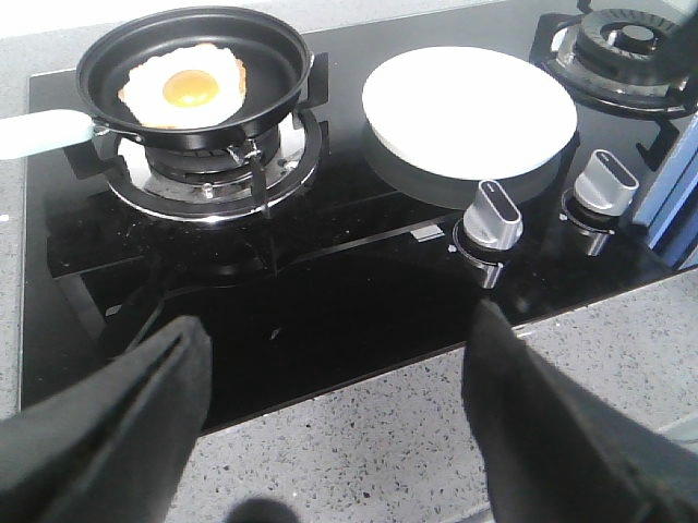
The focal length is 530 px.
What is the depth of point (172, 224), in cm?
39.2
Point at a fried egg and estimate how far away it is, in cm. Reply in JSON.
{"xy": [190, 87], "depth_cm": 38.2}
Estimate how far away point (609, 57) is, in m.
0.518
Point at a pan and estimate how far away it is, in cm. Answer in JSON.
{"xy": [275, 55], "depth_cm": 42.7}
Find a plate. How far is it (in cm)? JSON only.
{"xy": [466, 113], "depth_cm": 48.9}
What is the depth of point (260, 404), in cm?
30.3
